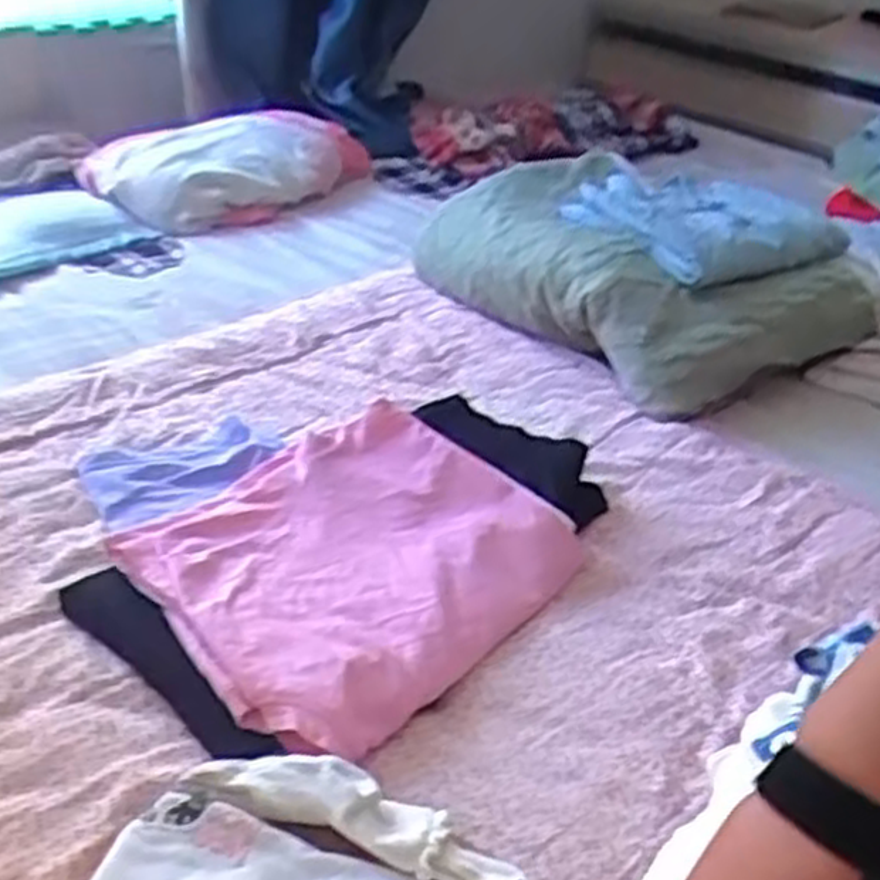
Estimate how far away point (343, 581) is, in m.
0.808
